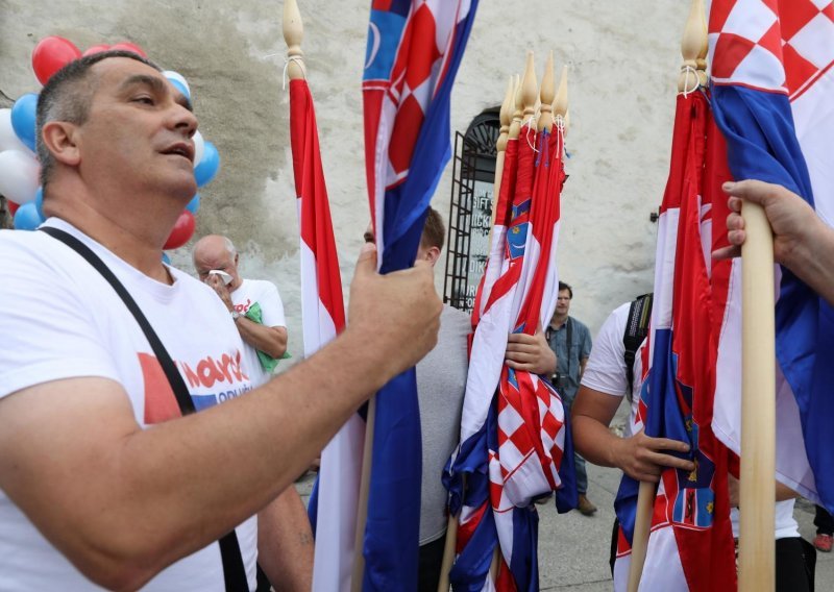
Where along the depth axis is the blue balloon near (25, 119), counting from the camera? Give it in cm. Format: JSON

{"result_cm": 364}

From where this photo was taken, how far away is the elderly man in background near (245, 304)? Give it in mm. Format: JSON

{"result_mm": 4262}

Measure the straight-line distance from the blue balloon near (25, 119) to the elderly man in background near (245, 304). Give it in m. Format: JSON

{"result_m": 1.33}

